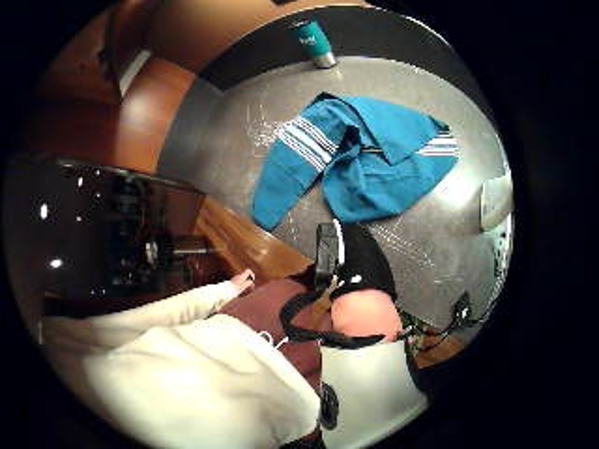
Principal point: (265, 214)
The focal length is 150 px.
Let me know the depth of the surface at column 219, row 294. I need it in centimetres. about 39.5 centimetres
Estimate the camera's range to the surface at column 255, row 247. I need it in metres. about 1.541 metres
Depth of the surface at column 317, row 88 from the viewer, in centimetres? about 32.8 centimetres
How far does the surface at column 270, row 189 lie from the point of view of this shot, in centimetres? about 37.4 centimetres
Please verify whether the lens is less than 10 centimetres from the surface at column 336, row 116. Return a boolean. false
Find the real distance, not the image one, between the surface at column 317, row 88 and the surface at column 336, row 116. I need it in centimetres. about 22.7 centimetres
